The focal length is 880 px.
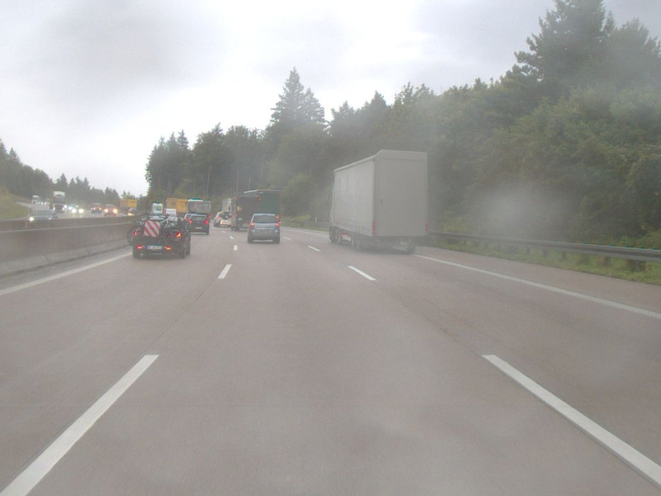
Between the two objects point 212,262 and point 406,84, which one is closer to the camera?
point 212,262

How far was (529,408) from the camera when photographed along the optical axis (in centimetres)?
735

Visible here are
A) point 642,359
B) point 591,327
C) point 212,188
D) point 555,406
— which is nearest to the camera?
point 555,406

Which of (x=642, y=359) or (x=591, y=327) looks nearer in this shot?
(x=642, y=359)

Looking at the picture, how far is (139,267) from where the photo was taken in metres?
28.2

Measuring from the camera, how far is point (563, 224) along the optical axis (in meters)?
44.6

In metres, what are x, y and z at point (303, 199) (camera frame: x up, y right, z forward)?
(1.94, -1.13, 36.55)

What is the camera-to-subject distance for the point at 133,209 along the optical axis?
28224 mm

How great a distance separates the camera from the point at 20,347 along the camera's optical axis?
10614mm

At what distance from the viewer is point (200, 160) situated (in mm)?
28480

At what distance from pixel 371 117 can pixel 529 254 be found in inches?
327

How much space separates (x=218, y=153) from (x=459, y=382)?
21.3 meters

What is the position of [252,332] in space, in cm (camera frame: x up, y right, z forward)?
(-108, -105, 1196)

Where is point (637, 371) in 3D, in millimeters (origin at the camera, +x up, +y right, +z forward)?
(-1203, 3158, 9178)

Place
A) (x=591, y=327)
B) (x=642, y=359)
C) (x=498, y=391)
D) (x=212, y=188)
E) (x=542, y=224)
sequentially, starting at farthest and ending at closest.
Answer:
(x=542, y=224) → (x=212, y=188) → (x=591, y=327) → (x=642, y=359) → (x=498, y=391)

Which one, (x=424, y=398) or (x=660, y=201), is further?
(x=660, y=201)

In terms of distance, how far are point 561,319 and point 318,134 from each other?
23.7 meters

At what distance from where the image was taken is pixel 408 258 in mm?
33287

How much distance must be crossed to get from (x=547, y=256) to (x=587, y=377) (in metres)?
24.4

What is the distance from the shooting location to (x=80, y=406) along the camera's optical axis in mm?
7287

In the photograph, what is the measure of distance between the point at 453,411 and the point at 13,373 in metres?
4.47

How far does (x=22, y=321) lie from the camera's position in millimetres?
13138

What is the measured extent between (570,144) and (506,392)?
35.1 metres
